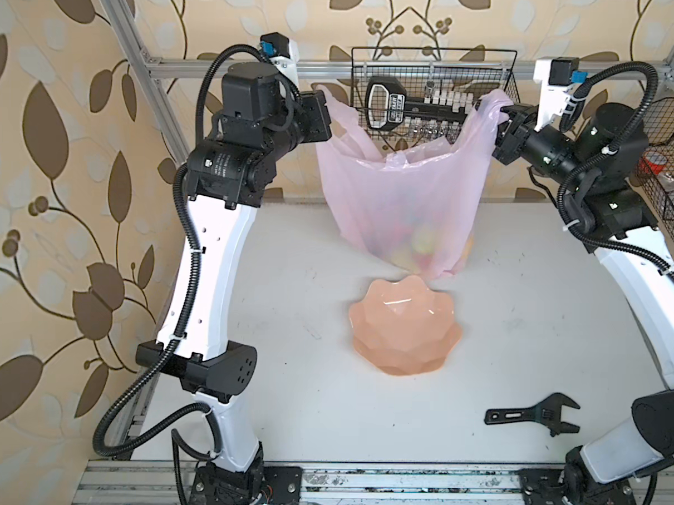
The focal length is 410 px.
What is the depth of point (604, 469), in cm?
61.3
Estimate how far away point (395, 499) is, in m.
0.749
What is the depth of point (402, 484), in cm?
76.2
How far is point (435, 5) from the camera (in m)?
0.842
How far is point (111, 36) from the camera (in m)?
0.862
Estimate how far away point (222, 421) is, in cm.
56.6
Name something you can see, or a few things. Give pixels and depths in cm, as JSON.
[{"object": "black adjustable wrench", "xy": [549, 410], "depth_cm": 83.7}]
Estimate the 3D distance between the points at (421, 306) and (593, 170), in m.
0.551
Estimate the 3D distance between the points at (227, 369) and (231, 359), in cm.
1.3
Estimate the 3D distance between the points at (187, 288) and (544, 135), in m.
0.493
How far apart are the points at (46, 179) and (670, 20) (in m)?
1.235
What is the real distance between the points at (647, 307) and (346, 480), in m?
0.601
